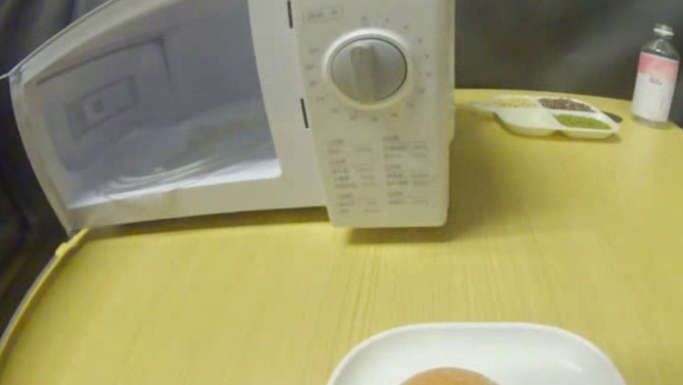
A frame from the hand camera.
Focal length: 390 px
For this image, determine the depth of the surface at (226, 267). I need it in centimetres. A rough figure will do. Answer in JSON. -> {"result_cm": 29}
Need to know the nearer one: the surface at (355, 352) or the surface at (438, 382). Answer in JSON. -> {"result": "surface at (438, 382)"}
So which is further, the surface at (636, 370) or the surface at (629, 169)? Answer in JSON. -> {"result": "surface at (629, 169)"}
Is the surface at (137, 225) nearer than 80 centimeters to the camera or not? Answer in JSON. -> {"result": true}
